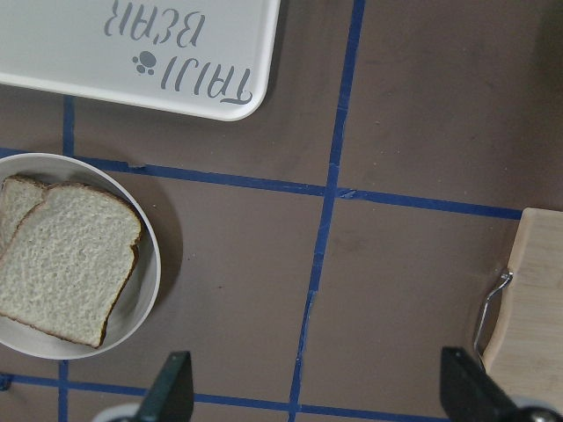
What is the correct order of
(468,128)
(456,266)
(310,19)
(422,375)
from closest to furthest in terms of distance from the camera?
(310,19)
(468,128)
(456,266)
(422,375)

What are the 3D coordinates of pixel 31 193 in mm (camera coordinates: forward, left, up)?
(364, 225, 15)

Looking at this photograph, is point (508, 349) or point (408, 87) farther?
point (508, 349)

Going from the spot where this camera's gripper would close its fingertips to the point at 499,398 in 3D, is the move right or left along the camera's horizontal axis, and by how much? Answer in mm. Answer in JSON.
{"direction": "right", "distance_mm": 47}

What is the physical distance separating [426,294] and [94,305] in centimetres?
31.6

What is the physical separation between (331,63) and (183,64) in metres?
0.129

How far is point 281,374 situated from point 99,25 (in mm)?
374

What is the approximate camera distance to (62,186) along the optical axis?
1.155ft

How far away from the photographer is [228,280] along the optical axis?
1.328 feet

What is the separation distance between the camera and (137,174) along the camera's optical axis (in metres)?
0.381

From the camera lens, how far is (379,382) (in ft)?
1.422

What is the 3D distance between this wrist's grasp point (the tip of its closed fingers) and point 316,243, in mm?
240

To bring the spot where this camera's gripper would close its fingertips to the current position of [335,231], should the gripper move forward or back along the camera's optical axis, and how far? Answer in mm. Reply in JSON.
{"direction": "forward", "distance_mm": 235}

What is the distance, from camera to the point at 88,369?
0.427m

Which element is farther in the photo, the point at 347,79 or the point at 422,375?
the point at 422,375

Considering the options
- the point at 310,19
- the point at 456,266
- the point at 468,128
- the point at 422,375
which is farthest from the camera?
the point at 422,375

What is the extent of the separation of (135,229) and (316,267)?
173 millimetres

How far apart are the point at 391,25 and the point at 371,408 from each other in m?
0.383

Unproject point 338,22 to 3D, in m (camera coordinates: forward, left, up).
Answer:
(0.353, -0.047, 0.163)

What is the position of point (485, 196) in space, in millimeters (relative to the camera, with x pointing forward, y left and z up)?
(390, -192, 14)

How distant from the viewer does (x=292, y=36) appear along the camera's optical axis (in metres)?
0.355

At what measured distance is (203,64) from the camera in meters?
0.357

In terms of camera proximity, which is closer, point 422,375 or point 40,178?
point 40,178

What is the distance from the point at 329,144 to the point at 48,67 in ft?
0.839

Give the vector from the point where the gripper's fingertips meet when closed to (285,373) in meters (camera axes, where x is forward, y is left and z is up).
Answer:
(0.269, 0.010, -0.112)

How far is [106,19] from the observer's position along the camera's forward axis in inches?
13.67

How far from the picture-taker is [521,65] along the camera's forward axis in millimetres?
364
